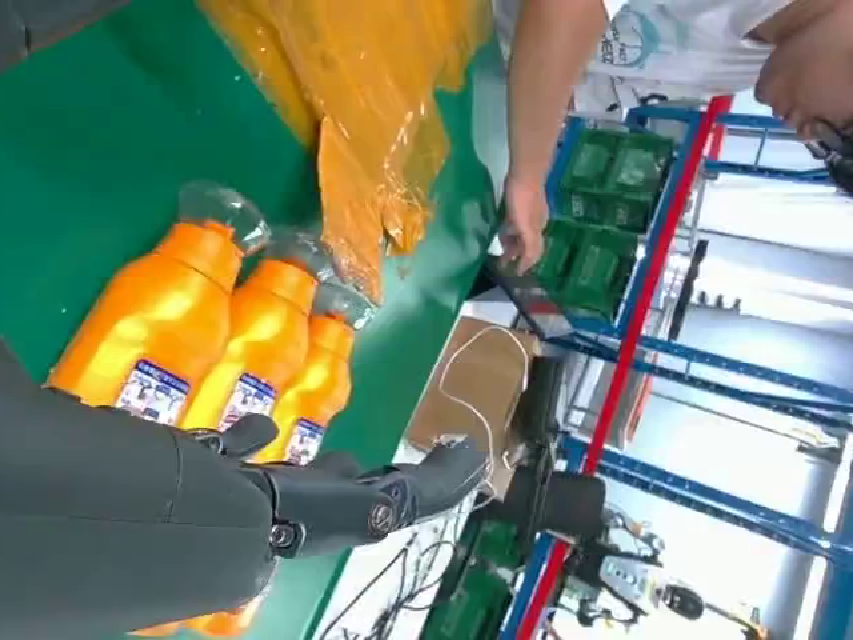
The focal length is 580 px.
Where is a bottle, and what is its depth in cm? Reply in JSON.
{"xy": [145, 347], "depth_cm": 31.9}
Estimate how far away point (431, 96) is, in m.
0.615
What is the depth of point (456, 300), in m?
0.840
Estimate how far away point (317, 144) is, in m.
0.479
